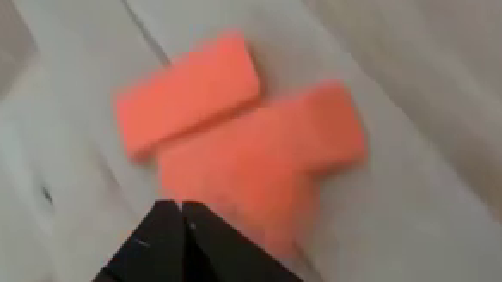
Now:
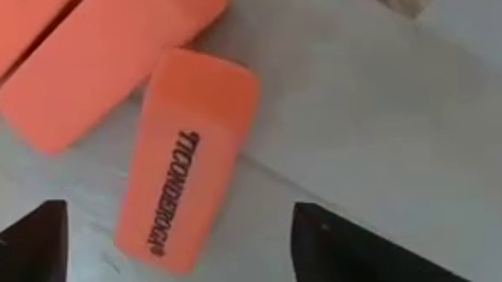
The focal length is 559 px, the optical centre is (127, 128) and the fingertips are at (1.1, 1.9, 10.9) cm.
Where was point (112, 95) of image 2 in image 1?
[242, 184]
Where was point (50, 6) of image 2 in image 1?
[229, 100]
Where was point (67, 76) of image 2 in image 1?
[216, 156]
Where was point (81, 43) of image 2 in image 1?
[238, 136]
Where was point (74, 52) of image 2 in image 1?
[230, 140]
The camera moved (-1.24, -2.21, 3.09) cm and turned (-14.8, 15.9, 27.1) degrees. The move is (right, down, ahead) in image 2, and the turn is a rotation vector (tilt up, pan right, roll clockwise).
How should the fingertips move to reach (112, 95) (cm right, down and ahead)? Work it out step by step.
Match in image 1: (242, 184)
Lens distortion: small
Corrected for the turn = (242, 184) rotated by (14.8, -15.9, -27.1) degrees = (69, 21)
Disparity in y = 21 − 95 = -74 px
Pixels from centre = 21 − 128 = -107 px
Depth = (focal length × move down − pixels from centre × move ahead) / disparity = (559 × (-2.21) − (-107) × 3.09) / (-74) = (-1235.39 − (-330.63)) / (-74) = -904.76 / (-74) = 12.2 cm
Right of the camera = (x − centre x) × depth / focal length = (112 − 127) × 12.2 / 559 = -0.3 cm
Down from the camera = (y − centre y) × depth / focal length = (95 − 128) × 12.2 / 559 = -0.7 cm
From the fingertips = (right, down, depth) − fingertips = (-0.3, -0.7, 12.2) − (1.1, 1.9, 10.9) = (-1.4, -2.6, 1.3) cm
If I closed now, would that point be between the fingertips? no
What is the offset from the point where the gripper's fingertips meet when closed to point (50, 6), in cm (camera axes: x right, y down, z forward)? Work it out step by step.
Match in image 1: (229, 100)
Lens distortion: small
Corrected for the turn = (229, 100) rotated by (14.8, -15.9, -27.1) degrees = (19, -54)
Disparity in y = -54 − 6 = -60 px
Pixels from centre = -54 − 128 = -182 px
Depth = (focal length × move down − pixels from centre × move ahead) / disparity = (559 × (-2.21) − (-182) × 3.09) / (-60) = (-1235.39 − (-562.38)) / (-60) = -673.01 / (-60) = 11.2 cm
Right of the camera = (x − centre x) × depth / focal length = (50 − 127) × 11.2 / 559 = -1.5 cm
Down from the camera = (y − centre y) × depth / focal length = (6 − 128) × 11.2 / 559 = -2.4 cm
From the fingertips = (right, down, depth) − fingertips = (-1.5, -2.4, 11.2) − (1.1, 1.9, 10.9) = (-2.6, -4.3, 0.3) cm
If I closed now, would that point be between the fingertips? no
